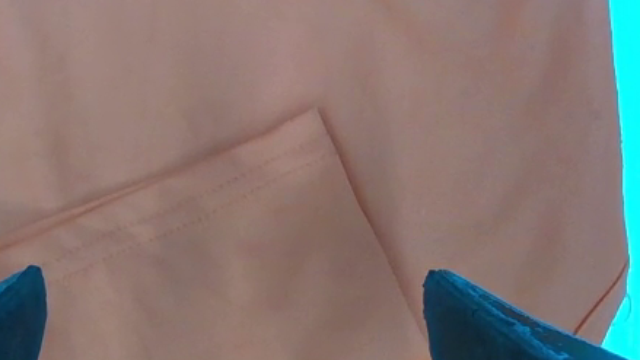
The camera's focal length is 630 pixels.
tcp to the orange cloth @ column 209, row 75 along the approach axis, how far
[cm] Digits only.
9.6
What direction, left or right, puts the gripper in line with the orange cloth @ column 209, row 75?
left
